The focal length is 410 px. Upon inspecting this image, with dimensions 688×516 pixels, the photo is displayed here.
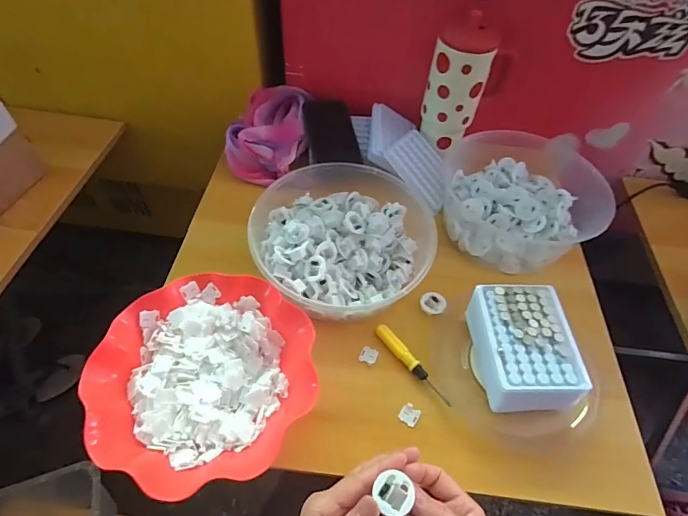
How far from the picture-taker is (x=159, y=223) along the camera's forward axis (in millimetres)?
1302

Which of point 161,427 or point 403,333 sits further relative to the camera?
point 403,333

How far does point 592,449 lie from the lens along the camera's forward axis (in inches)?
17.90

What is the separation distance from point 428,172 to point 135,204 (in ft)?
3.149

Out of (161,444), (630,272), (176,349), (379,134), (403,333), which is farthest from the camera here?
(630,272)

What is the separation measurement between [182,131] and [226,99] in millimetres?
163

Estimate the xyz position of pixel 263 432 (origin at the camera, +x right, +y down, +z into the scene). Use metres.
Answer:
(-0.083, 0.180, 0.420)

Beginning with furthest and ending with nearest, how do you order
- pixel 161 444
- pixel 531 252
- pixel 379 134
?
pixel 379 134
pixel 531 252
pixel 161 444

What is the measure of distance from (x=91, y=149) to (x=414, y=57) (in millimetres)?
670

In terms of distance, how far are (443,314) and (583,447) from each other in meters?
0.209

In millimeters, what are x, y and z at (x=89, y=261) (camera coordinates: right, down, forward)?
(-718, 9, 1155)

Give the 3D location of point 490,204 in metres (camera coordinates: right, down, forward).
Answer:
(0.216, -0.078, 0.602)

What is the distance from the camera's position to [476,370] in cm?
49.0

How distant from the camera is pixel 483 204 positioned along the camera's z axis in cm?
60.3

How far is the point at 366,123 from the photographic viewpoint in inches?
28.53

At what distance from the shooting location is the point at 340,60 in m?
0.731

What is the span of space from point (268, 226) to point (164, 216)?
34.76 inches

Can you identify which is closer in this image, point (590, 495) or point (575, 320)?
point (590, 495)

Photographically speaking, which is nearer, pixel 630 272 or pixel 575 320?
pixel 575 320

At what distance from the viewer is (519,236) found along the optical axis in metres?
0.598

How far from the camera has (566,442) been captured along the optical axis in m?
0.461

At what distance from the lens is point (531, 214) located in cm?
58.9

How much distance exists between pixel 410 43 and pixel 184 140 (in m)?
0.784
